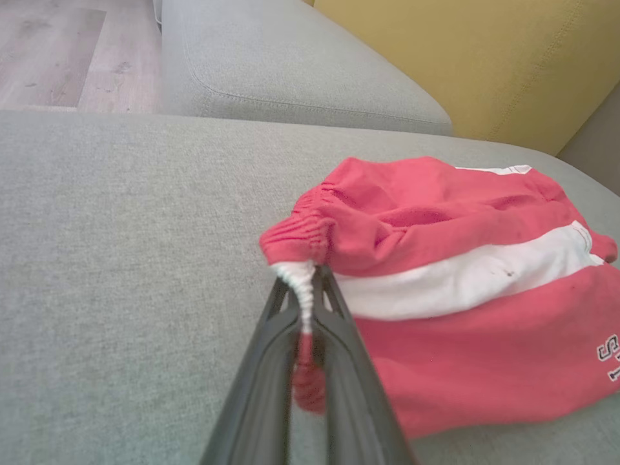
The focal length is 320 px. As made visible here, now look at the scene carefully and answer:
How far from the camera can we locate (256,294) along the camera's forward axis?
0.168m

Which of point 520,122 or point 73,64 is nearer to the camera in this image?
point 520,122

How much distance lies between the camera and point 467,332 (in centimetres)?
14.3

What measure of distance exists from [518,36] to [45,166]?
2.637ft

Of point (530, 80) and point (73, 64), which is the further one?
point (73, 64)

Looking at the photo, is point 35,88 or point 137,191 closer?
point 137,191

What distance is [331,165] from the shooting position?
0.959ft

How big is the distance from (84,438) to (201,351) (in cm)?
5.1

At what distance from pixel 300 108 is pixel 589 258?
0.434m

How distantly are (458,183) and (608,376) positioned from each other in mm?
168

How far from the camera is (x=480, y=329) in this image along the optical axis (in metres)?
0.145

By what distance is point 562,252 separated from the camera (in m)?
0.196

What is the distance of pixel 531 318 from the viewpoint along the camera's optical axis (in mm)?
159

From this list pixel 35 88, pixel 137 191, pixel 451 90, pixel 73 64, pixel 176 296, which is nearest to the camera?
pixel 176 296

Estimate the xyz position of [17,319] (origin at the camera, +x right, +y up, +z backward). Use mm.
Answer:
(-127, -38, -129)

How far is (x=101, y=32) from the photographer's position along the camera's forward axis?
1.435 m

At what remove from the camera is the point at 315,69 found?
0.585 m

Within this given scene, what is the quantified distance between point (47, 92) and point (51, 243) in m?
1.151

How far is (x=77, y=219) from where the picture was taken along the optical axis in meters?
0.176

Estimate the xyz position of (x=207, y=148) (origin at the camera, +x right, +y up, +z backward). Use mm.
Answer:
(-86, 70, -266)

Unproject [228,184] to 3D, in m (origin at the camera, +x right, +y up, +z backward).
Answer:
(-0.060, 0.035, -0.233)

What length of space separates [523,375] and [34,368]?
0.225m

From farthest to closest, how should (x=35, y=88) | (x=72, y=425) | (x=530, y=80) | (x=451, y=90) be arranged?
1. (x=35, y=88)
2. (x=451, y=90)
3. (x=530, y=80)
4. (x=72, y=425)
